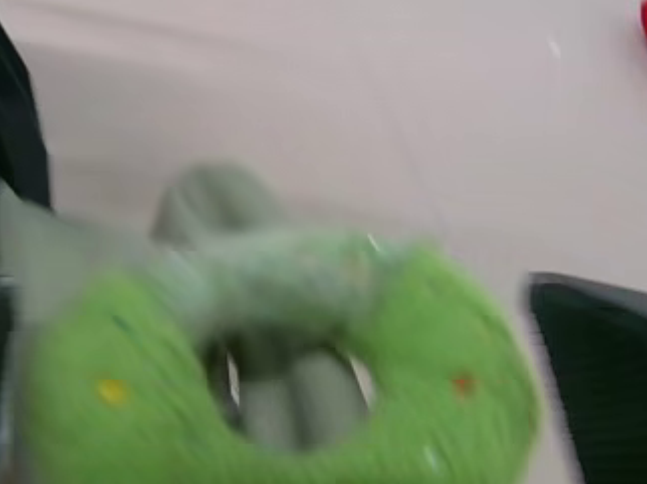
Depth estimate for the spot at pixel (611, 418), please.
The camera is 0.090 m from the spot at pixel (611, 418).

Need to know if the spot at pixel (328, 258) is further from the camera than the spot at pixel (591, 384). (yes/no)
Yes.

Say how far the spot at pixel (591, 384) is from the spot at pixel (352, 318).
Roughly 0.044 m.

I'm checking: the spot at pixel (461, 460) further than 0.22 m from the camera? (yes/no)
No.

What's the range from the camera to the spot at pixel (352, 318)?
Estimated at 0.130 m.

